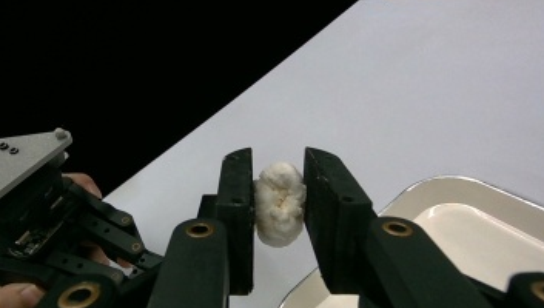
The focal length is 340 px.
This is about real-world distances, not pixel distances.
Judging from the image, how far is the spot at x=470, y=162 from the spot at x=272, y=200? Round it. Close to 19 centimetres.
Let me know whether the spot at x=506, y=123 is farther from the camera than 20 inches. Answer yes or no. no
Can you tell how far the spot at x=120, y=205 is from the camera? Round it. I'd estimate 44 centimetres.
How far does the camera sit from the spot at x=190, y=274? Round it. The camera is 6 centimetres from the spot at x=190, y=274.
